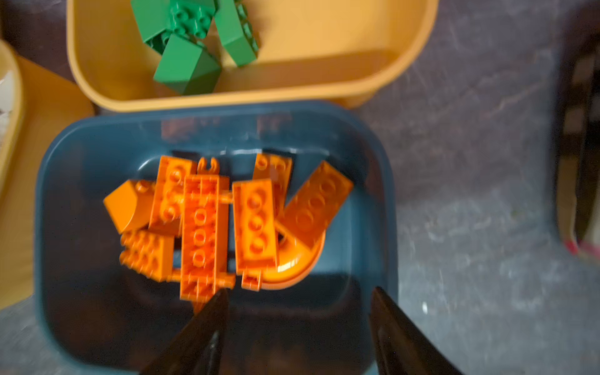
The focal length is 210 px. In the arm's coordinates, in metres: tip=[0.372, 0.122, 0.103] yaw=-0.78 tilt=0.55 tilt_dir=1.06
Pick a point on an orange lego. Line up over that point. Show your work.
Orange lego: at (303, 222)
Spot straight below the gripper: (313, 256)
Offset right in the image: about -0.006 m
Offset up in the image: about 0.028 m
Image right, in the arm's axes = (cos(yaw), sin(yaw)) = (cos(-0.78), sin(-0.78)) = (0.711, -0.703)
Image up, in the arm's axes = (-sin(yaw), cos(yaw)) = (0.703, 0.711)
Move = offset right * image right + offset up * image up = -0.006 * (0.711, -0.703) + 0.028 * (0.703, 0.711) = (0.015, 0.024) m
Target = tip + move = (0.372, 0.122) + (0.015, 0.024) = (0.387, 0.146) m
Distance to move = sqrt(0.015^2 + 0.024^2) = 0.028 m
Lined up already (within 0.02 m)? 0.028 >= 0.02, so no
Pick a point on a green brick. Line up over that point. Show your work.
Green brick: at (188, 69)
Spot straight below the gripper: (313, 256)
Offset right in the image: about -0.099 m
Offset up in the image: about 0.141 m
Image right, in the arm's axes = (cos(yaw), sin(yaw)) = (cos(-0.78), sin(-0.78)) = (0.711, -0.703)
Image up, in the arm's axes = (-sin(yaw), cos(yaw)) = (0.703, 0.711)
Move = offset right * image right + offset up * image up = -0.099 * (0.711, -0.703) + 0.141 * (0.703, 0.711) = (0.029, 0.170) m
Target = tip + move = (0.372, 0.122) + (0.029, 0.170) = (0.401, 0.292) m
Distance to move = sqrt(0.029^2 + 0.170^2) = 0.172 m
Lined up already (within 0.02 m)? 0.172 >= 0.02, so no
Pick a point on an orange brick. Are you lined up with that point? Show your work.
Orange brick: at (147, 255)
Spot straight below the gripper: (313, 256)
Offset right in the image: about -0.143 m
Offset up in the image: about -0.002 m
Image right, in the arm's axes = (cos(yaw), sin(yaw)) = (cos(-0.78), sin(-0.78)) = (0.711, -0.703)
Image up, in the arm's axes = (-sin(yaw), cos(yaw)) = (0.703, 0.711)
Move = offset right * image right + offset up * image up = -0.143 * (0.711, -0.703) + (-0.002) * (0.703, 0.711) = (-0.103, 0.099) m
Target = tip + move = (0.372, 0.122) + (-0.103, 0.099) = (0.269, 0.221) m
Distance to move = sqrt((-0.103)^2 + 0.099^2) = 0.143 m
Lined up (within 0.02 m)? 0.143 >= 0.02, so no
